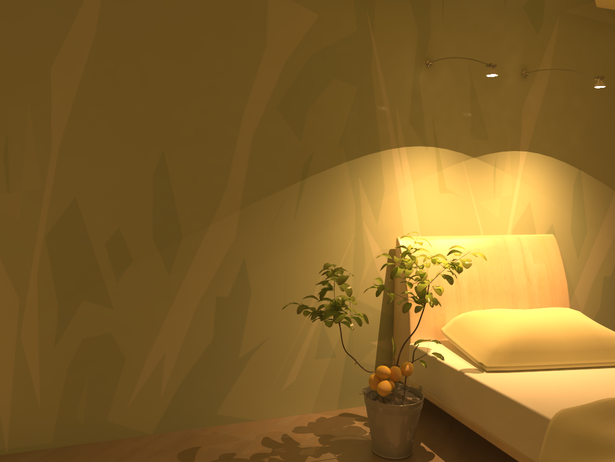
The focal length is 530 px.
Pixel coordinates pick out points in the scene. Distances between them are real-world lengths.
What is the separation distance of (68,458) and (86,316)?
58 cm

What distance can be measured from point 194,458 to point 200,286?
28.8 inches

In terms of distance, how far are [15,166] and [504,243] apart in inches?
95.0

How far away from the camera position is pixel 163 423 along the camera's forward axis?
245cm

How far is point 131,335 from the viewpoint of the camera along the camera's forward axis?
2.37m

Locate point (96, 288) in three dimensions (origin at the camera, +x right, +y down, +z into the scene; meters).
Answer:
(-0.91, 0.25, 2.31)

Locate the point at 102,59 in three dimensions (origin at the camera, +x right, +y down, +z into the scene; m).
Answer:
(-0.87, -0.72, 2.25)

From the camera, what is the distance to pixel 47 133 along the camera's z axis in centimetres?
220

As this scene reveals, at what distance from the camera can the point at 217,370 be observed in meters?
2.52

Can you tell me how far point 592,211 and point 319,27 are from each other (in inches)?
78.3

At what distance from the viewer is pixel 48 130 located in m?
2.20

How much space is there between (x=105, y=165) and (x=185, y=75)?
0.53 metres

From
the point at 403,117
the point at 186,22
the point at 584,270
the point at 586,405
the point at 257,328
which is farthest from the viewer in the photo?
the point at 584,270

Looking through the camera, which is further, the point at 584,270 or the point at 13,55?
the point at 584,270

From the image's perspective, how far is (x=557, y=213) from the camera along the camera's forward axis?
314 cm

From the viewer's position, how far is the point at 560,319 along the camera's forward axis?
8.04 ft

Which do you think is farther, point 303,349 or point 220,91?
point 303,349

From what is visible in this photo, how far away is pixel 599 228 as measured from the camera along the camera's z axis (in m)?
3.26

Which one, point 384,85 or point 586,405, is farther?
point 384,85

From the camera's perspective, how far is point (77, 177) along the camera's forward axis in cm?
225

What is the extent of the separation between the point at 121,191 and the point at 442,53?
1767mm

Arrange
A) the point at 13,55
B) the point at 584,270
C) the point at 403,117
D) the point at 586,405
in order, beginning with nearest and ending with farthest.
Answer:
the point at 586,405 → the point at 13,55 → the point at 403,117 → the point at 584,270

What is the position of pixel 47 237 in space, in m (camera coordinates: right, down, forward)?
(-1.09, 0.03, 2.23)
